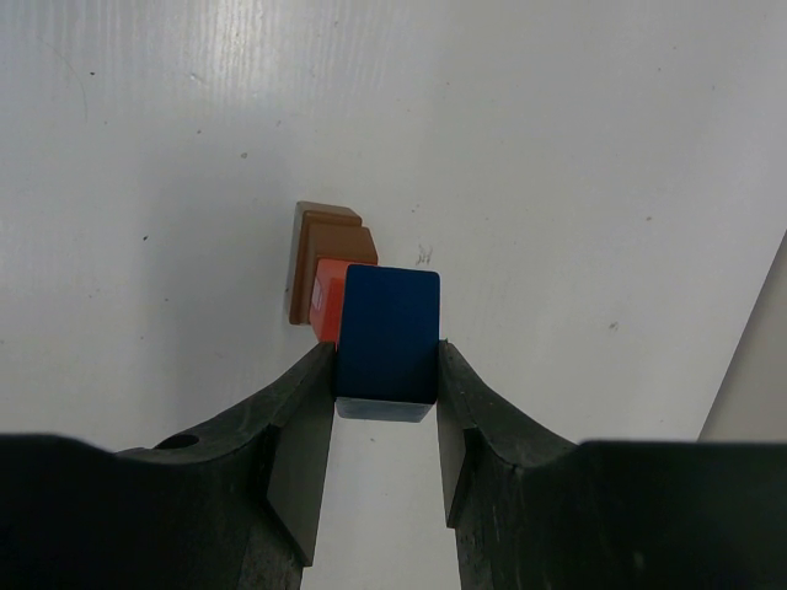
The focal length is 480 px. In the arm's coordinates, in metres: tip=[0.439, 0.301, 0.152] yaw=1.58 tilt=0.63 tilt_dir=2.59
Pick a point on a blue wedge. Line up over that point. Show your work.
Blue wedge: at (387, 332)
Spot straight below the gripper: (385, 353)
Gap right in the image ≈ -0.001 m
Gap up in the image ≈ 0.009 m
Image right, in the arm's axes = (cos(yaw), sin(yaw)) = (cos(1.58), sin(1.58)) = (-0.009, 1.000)
Image up, in the arm's axes = (-sin(yaw), cos(yaw)) = (-1.000, -0.009)
Move = gap right × image right + gap up × image up = -0.001 × (-0.009, 1.000) + 0.009 × (-1.000, -0.009) = (-0.009, -0.001) m
Goal = tip + move = (0.439, 0.301) + (-0.009, -0.001) = (0.430, 0.300) m
Length of the move = √((-0.009)² + (-0.001)²) = 0.009 m
Lined up already (within 0.02 m)? 0.009 < 0.02, so yes
